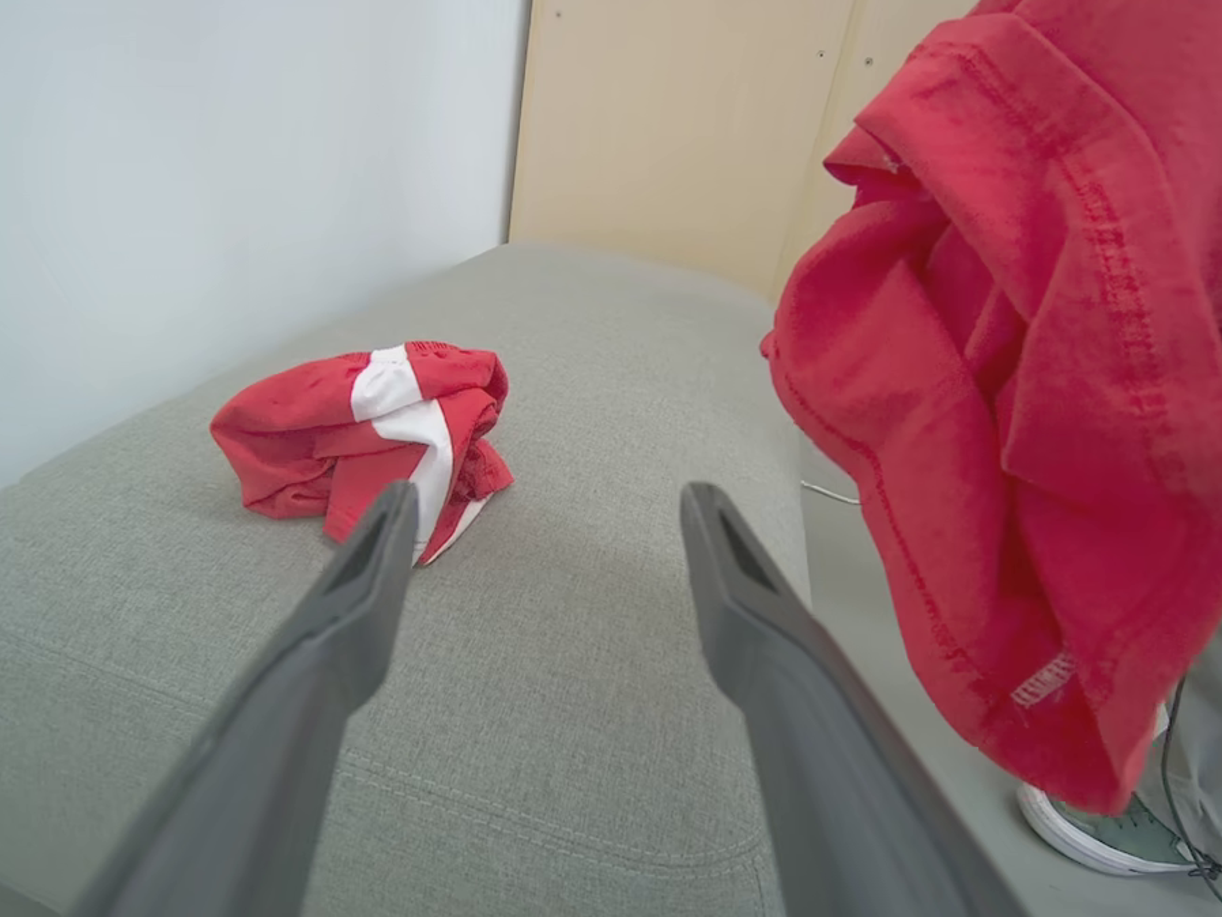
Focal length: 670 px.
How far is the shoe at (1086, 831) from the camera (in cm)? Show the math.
Real size ≈ 14.9 cm
Endpoints: (1031, 826), (1181, 841)
Size in pixels = √((1181 - 1031)² + (841 - 826)²) = 151 px
Depth = focal length × real size / size in pixels = 670 × 14.9 / 151 = 66.1 cm
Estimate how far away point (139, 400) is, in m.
0.657
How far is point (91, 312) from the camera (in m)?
0.581
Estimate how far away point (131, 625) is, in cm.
33.9
